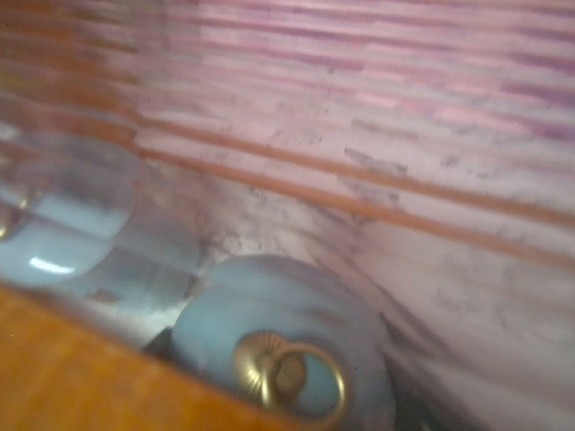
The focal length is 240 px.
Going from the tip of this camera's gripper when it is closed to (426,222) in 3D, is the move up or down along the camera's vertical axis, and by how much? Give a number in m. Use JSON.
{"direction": "up", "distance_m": 0.044}

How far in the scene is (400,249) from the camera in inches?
7.46

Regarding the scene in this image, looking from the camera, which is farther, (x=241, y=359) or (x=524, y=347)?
(x=524, y=347)

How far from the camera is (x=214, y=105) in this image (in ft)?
0.866

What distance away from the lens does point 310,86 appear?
0.892 ft

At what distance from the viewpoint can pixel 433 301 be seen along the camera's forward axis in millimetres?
174

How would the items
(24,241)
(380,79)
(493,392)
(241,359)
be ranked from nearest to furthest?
(241,359) → (24,241) → (493,392) → (380,79)

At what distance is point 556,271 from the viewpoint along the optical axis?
0.180 metres

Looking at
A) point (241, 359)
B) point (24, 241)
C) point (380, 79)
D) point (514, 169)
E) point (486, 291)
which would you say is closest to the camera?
point (241, 359)

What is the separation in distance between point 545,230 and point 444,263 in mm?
82

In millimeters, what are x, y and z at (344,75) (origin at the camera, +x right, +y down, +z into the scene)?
(64, -150, 279)

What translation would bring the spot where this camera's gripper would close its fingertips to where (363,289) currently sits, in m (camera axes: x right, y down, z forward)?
(0.059, 0.000, 0.082)

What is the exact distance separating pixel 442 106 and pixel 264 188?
7.79 inches

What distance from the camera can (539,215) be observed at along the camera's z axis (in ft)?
0.652

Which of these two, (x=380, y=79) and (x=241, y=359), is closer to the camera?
(x=241, y=359)

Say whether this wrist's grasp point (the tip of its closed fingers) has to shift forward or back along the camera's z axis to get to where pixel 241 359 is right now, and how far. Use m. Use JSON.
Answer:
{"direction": "back", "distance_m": 0.025}

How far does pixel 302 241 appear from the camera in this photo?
19.4 cm

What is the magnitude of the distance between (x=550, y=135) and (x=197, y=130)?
0.333 m

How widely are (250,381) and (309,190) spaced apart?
0.529ft

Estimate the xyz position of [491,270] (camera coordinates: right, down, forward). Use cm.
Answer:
(14.4, 3.7, 18.2)

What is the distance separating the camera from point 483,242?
0.624 feet

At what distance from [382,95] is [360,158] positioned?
8.6cm

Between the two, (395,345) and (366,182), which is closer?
(395,345)

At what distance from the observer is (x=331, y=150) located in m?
0.231

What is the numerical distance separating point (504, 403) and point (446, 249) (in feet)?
0.287

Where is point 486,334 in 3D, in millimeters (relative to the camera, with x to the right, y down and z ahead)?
(127, 71, 165)

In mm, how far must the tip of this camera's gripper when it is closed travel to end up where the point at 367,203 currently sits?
144
